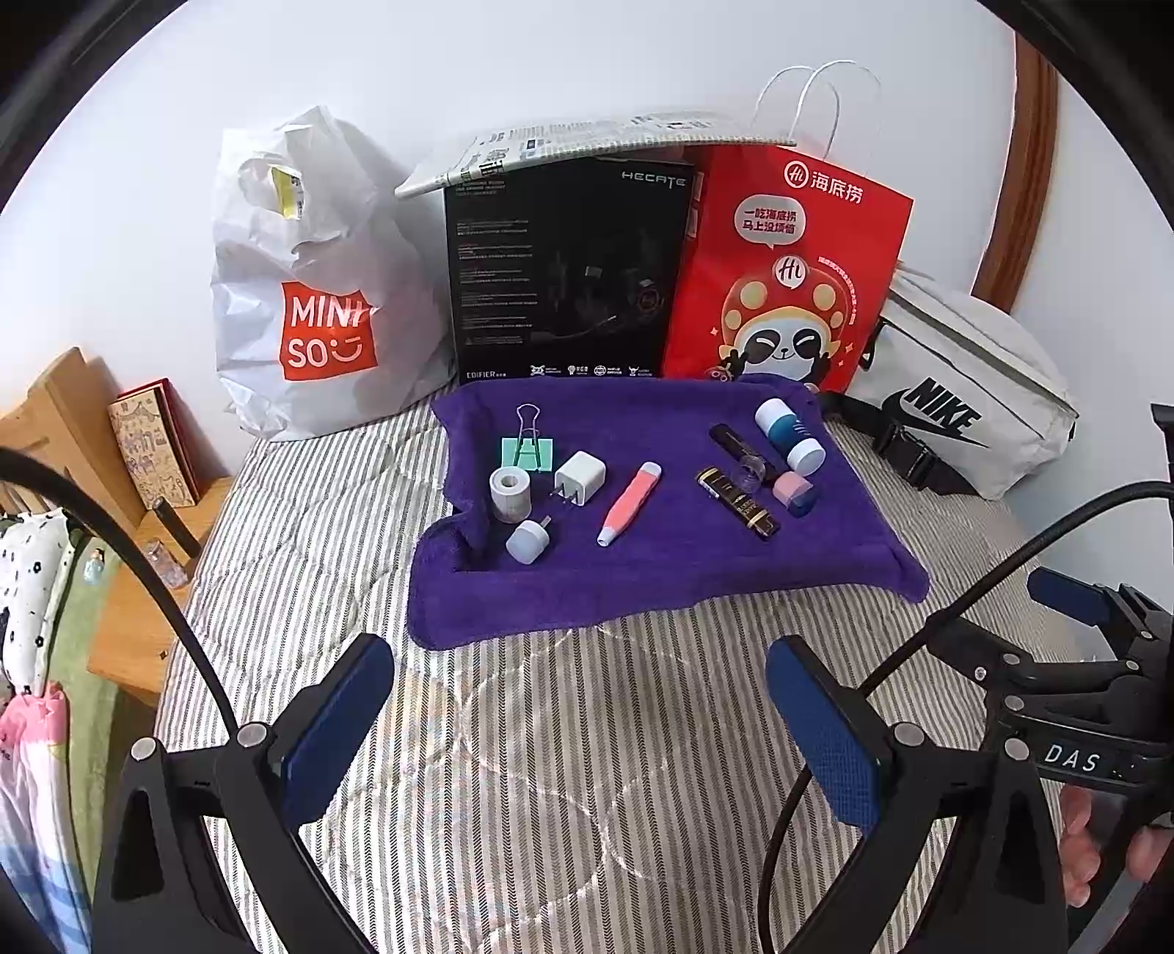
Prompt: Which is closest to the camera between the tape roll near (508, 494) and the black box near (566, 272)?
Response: the tape roll

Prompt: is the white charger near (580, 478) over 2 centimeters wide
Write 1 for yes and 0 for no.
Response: 1

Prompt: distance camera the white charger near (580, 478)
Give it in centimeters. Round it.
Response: around 33 centimeters

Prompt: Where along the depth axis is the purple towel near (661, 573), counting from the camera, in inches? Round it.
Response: around 11 inches

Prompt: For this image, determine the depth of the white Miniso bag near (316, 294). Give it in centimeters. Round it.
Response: around 27 centimeters

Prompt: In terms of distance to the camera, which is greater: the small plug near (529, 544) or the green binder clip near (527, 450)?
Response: the green binder clip

